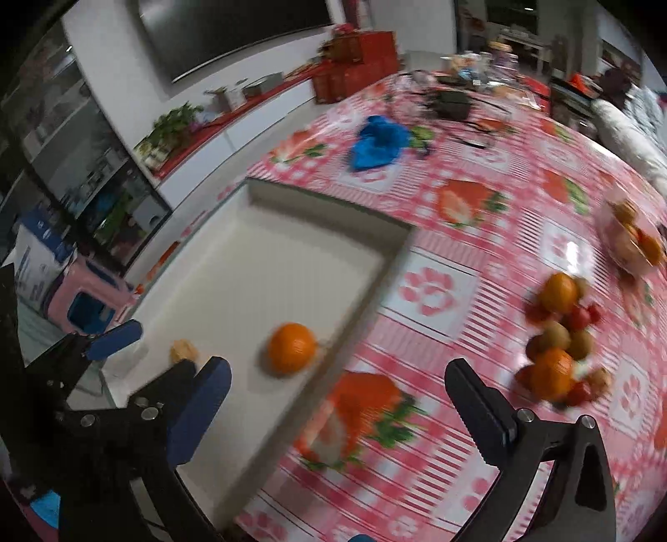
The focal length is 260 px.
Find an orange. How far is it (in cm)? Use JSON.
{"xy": [292, 345], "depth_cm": 16.0}
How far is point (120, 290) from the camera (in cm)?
90.7
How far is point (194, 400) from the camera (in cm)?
7.4
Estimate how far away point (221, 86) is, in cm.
129.4
